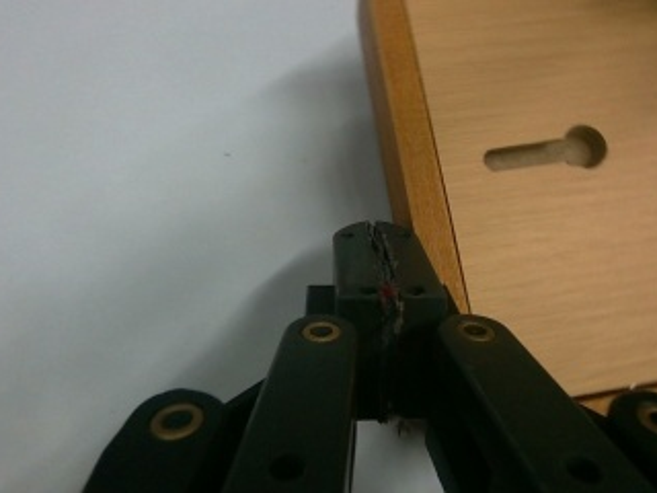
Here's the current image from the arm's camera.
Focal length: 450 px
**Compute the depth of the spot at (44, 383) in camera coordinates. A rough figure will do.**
approximately 10 cm

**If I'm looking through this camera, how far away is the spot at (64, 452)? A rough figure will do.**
approximately 10 cm

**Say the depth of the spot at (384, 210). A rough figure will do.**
approximately 13 cm

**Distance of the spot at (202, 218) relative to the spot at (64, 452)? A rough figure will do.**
approximately 6 cm

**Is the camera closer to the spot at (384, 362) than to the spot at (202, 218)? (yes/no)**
yes

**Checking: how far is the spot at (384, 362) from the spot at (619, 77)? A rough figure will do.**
approximately 9 cm

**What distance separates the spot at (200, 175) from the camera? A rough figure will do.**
approximately 13 cm

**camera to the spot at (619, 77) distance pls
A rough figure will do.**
approximately 10 cm

